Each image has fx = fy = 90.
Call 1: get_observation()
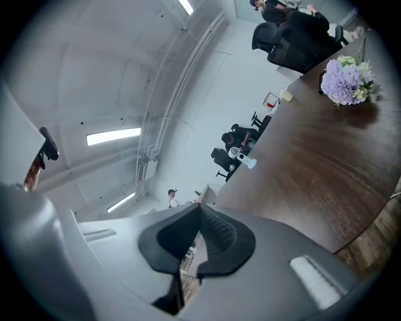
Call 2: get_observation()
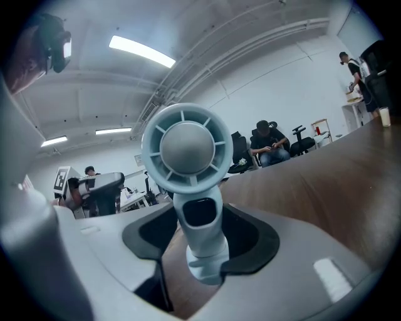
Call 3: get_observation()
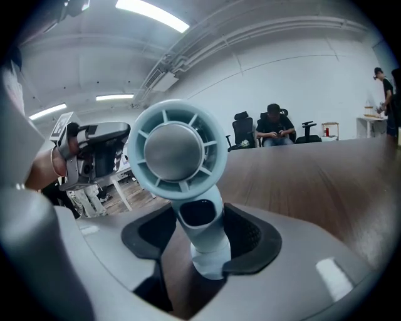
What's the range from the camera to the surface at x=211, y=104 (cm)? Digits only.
242
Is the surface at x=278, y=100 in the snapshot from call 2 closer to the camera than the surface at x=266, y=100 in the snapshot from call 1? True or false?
true
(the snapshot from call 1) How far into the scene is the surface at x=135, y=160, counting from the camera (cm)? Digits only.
325
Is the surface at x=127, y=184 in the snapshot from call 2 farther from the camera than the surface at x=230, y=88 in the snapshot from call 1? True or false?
true
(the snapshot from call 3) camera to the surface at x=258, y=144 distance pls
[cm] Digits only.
209
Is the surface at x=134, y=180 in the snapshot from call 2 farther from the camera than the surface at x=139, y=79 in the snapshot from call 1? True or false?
true
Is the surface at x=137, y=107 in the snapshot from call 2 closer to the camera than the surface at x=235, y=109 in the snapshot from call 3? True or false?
false
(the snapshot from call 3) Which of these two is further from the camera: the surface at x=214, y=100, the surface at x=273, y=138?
surface at x=214, y=100
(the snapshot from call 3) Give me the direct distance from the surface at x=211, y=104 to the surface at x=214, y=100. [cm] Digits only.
13
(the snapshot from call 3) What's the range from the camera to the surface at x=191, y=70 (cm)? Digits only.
233
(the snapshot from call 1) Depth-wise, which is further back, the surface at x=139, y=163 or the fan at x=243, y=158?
surface at x=139, y=163
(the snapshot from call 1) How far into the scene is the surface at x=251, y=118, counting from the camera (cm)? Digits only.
220
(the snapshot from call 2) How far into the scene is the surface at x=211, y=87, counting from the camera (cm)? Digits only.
234
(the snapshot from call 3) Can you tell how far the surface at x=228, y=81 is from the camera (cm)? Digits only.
194
